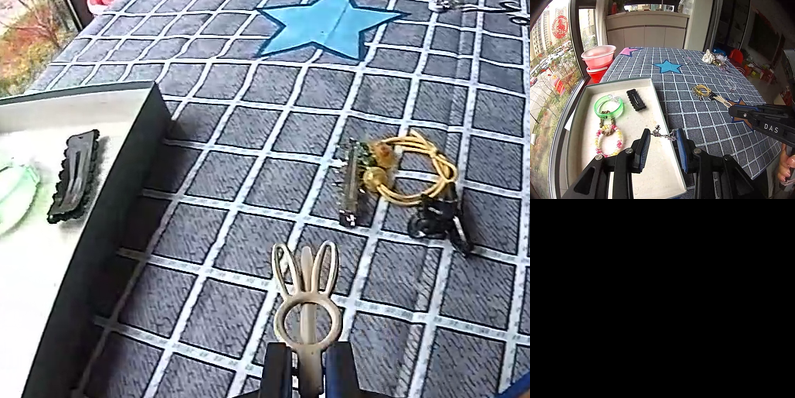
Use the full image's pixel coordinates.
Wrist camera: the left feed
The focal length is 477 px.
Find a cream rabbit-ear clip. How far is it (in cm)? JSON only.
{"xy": [307, 303], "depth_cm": 13.6}
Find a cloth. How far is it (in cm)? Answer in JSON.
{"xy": [472, 330], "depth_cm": 20.7}
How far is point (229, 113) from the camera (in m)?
0.311
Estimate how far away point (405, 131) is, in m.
0.282
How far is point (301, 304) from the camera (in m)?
0.137
